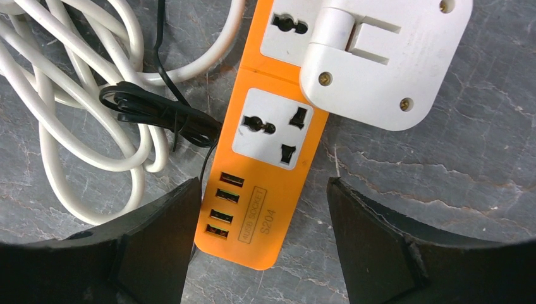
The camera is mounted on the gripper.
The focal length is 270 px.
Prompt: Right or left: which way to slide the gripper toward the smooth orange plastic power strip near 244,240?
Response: left

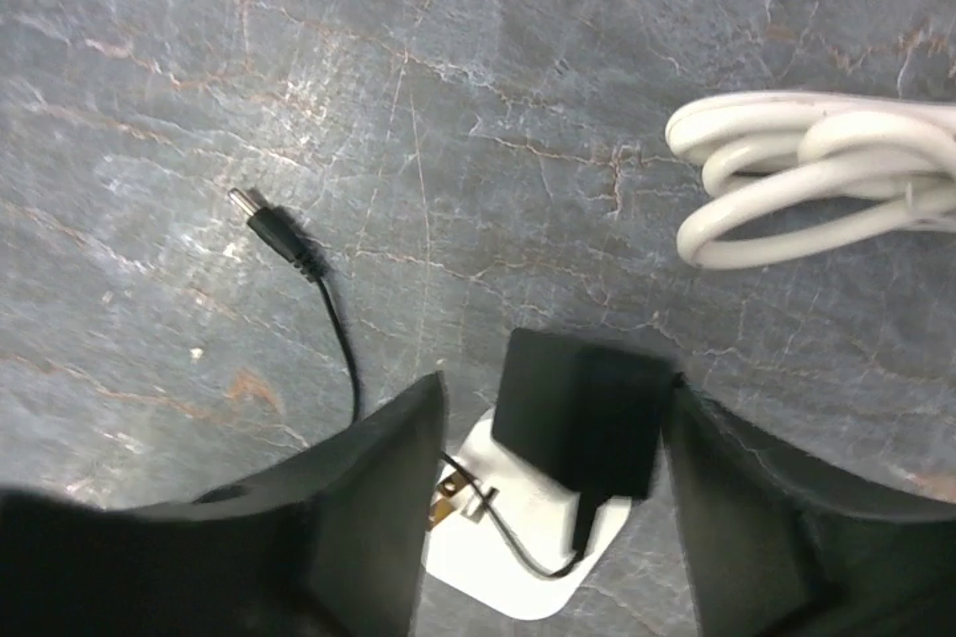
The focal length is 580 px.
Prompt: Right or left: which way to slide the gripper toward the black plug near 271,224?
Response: left

